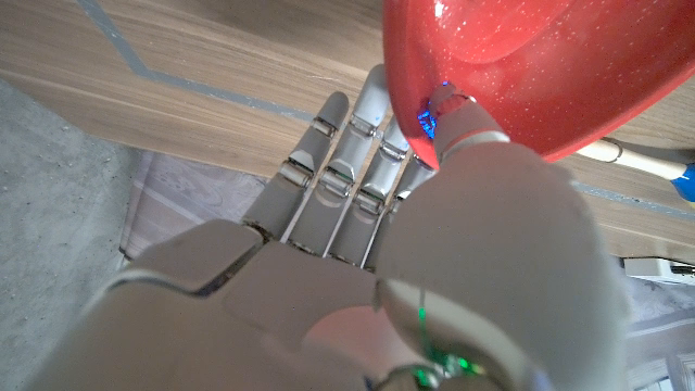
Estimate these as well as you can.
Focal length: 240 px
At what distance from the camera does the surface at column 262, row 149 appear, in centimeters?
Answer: 39.3
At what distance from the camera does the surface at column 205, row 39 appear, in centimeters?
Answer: 21.1
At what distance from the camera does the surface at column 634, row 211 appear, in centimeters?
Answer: 39.3
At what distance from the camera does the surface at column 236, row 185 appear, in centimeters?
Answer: 50.2
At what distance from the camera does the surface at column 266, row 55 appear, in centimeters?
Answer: 21.6
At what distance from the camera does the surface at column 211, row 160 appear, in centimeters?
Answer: 47.3
